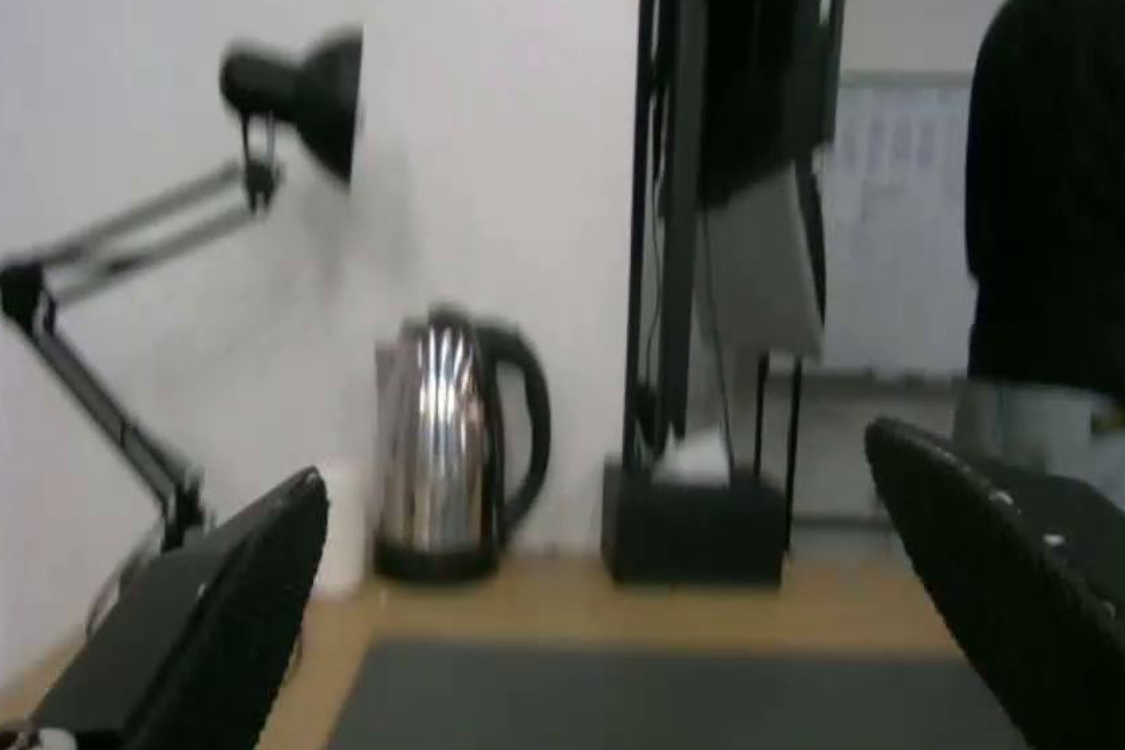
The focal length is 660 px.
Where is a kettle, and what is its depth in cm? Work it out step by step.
Position in the image: (446, 517)
Edge pixels: (379, 442), (550, 451)
Apparent size = sqrt((550 - 379)**2 + (451 - 442)**2) = 171 px
Real size ~ 20.4 cm
Depth = focal length * real size / apparent size = 660 * 20.4 / 171 = 78.7 cm
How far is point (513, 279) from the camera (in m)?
0.836
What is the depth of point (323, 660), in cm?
58.6
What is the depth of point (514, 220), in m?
0.827
